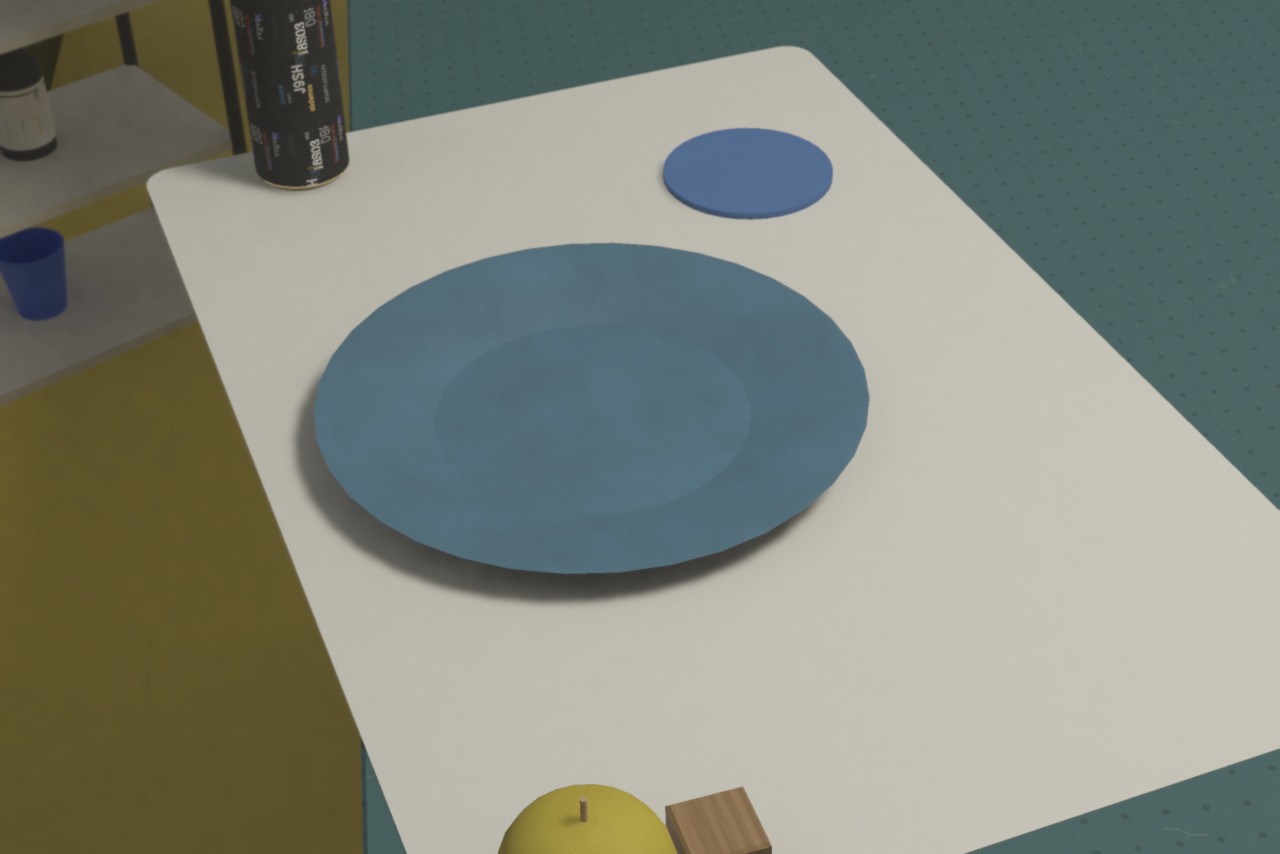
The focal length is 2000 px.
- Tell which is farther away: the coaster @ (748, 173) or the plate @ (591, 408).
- The coaster.
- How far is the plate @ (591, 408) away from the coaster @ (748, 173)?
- 23 centimeters.
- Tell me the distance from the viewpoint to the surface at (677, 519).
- 87 centimeters.
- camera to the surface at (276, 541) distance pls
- 217 centimeters.
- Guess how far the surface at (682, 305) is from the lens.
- 101 centimeters.
